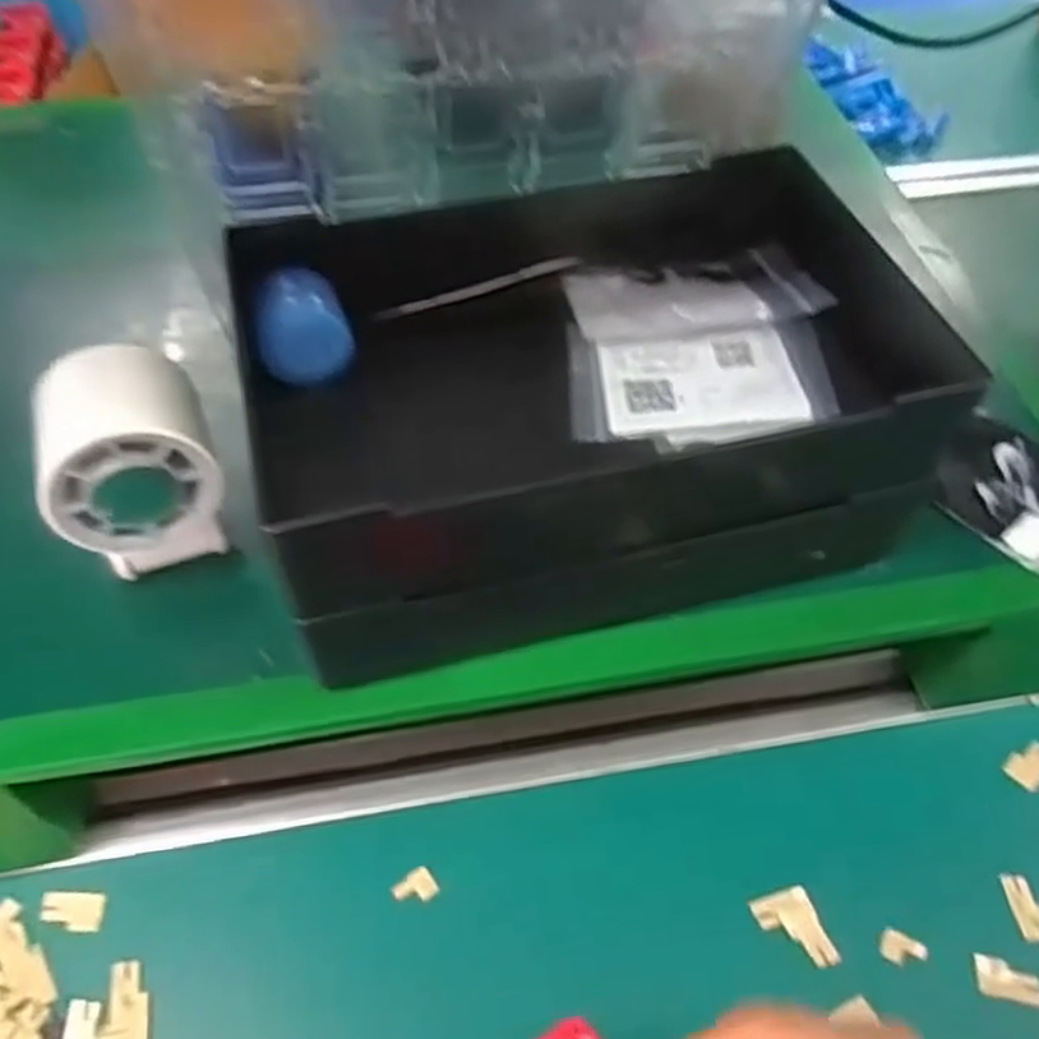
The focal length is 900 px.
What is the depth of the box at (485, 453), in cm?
40.0
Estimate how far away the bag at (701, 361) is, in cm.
38.5
